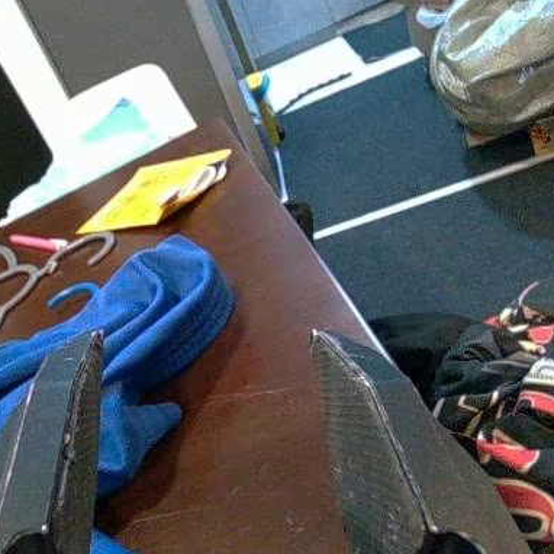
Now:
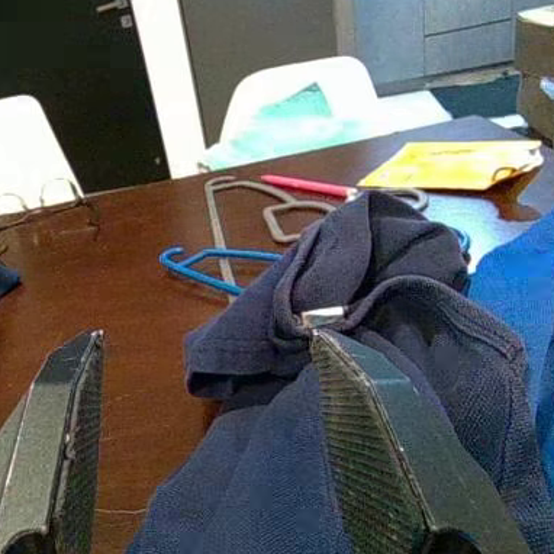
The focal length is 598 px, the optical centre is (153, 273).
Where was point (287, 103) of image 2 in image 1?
[105, 124]
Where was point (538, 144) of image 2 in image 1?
[227, 155]
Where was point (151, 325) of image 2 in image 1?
out of view
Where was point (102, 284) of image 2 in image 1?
out of view
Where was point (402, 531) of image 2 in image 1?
on the gripper
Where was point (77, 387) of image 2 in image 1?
on the gripper
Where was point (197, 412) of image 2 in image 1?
out of view
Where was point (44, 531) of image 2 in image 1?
on the gripper
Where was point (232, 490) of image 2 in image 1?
out of view
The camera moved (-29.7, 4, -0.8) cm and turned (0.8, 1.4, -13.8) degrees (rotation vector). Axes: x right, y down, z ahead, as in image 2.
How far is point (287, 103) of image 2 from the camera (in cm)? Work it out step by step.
Same point in image 1: (105, 124)
Lens distortion: small
With the camera's turn undone = (105, 124) rotated by (-0.8, -1.4, 13.8) degrees = (126, 124)
Disparity in x = 126 - 287 = -161 px
Pixels from centre = 126 - 153 = -27 px
Depth = (focal length * move right - pixels from centre * move ahead) / disparity = (598 * (-29.7) - (-27) * (-0.8)) / (-161) = (-17760.6 - 21.6) / (-161) = -17782.2 / (-161) = 110.4 cm
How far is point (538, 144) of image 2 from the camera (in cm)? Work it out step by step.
Same point in image 1: (227, 155)
Lens distortion: small
With the camera's turn undone = (227, 155) rotated by (-0.8, -1.4, 13.8) degrees = (237, 183)
Disparity in x = 237 - 538 = -301 px
Pixels from centre = 237 - 153 = 84 px
Depth = (focal length * move right - pixels from centre * move ahead) / disparity = (598 * (-29.7) - 84 * (-0.8)) / (-301) = (-17760.6 - (-67.2)) / (-301) = -17693.4 / (-301) = 58.8 cm
